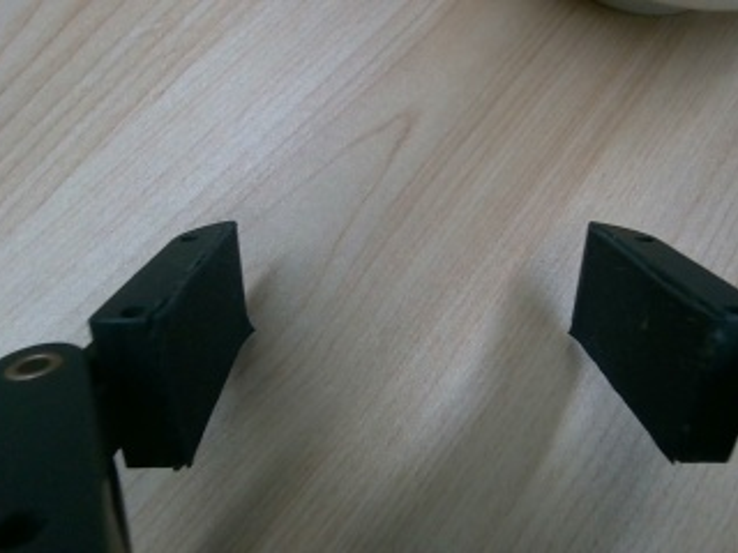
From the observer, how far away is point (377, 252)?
111mm

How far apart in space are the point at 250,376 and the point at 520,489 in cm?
5.9

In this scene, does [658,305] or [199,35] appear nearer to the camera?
[658,305]

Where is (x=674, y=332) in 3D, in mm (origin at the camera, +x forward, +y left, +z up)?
(73, -45, -8)

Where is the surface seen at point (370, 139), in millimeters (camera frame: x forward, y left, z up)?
(119, 0, 32)

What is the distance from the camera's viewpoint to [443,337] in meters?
0.106

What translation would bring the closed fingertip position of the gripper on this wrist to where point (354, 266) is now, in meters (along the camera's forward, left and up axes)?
(0.002, 0.011, -0.002)

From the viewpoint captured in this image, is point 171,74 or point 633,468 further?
point 171,74

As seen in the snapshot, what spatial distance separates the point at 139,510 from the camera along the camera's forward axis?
95 millimetres

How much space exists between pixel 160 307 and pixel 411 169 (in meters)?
0.068

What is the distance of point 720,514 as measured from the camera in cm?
9.8

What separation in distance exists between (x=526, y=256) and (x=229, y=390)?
70 millimetres

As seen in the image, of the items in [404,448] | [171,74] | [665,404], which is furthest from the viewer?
[171,74]

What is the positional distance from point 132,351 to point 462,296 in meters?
0.067

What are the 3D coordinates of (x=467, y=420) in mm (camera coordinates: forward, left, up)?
(102, -20, -29)

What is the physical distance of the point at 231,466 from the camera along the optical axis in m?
0.098

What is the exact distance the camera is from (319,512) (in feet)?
0.314

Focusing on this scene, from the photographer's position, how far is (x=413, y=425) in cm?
10.1

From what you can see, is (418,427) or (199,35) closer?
(418,427)

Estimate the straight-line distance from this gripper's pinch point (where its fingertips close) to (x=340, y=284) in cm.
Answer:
1.5

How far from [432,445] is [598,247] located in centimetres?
5.0

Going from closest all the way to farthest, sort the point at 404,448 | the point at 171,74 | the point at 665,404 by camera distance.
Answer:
1. the point at 665,404
2. the point at 404,448
3. the point at 171,74

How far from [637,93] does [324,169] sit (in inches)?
3.27

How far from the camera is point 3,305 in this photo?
4.11 inches

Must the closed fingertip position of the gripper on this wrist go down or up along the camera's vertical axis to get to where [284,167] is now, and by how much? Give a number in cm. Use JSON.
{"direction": "up", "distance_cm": 2.1}

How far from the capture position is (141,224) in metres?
0.110

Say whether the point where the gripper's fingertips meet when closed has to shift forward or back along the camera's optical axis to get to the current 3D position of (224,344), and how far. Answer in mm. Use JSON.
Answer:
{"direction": "back", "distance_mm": 21}
